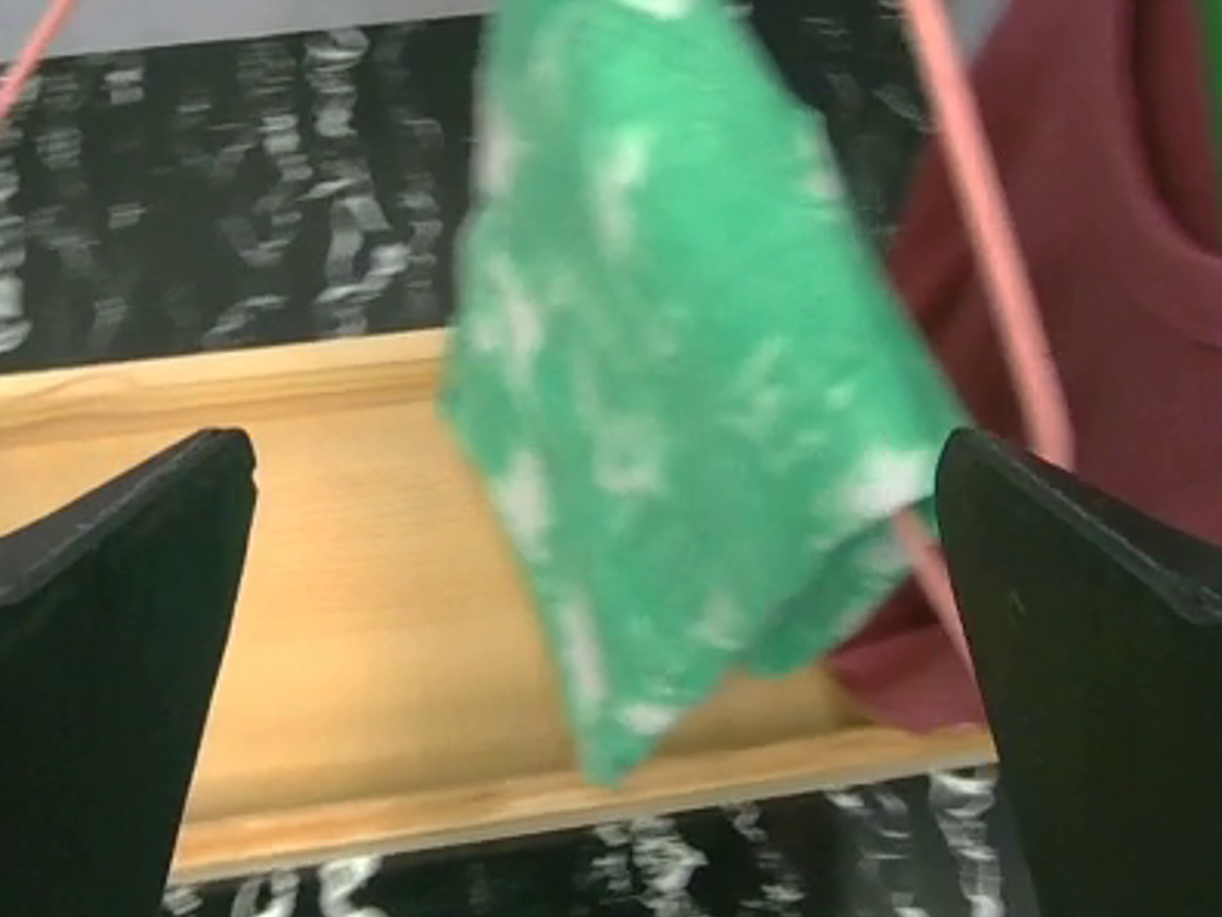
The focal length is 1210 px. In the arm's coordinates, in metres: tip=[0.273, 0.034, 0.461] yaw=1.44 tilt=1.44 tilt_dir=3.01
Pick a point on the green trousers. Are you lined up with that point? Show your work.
Green trousers: pixel (671, 353)
Where the gripper would land, going straight down: (617, 901)
Offset right in the picture ~ 0.017 m
Offset up in the picture ~ 0.087 m
Picture right, in the arm's axes = (cos(yaw), sin(yaw)) = (cos(1.44), sin(1.44)) = (0.130, 0.991)
Picture up, in the arm's axes = (-sin(yaw), cos(yaw)) = (-0.991, 0.130)
Move = offset right * picture right + offset up * picture up = 0.017 * (0.130, 0.991) + 0.087 * (-0.991, 0.130) = (-0.084, 0.028) m
New position = tip + move = (0.273, 0.034) + (-0.084, 0.028) = (0.189, 0.062) m
Distance to move = sqrt((-0.084)**2 + 0.028**2) = 0.089 m
Lined up (within 0.02 m)? 0.089 >= 0.02, so no
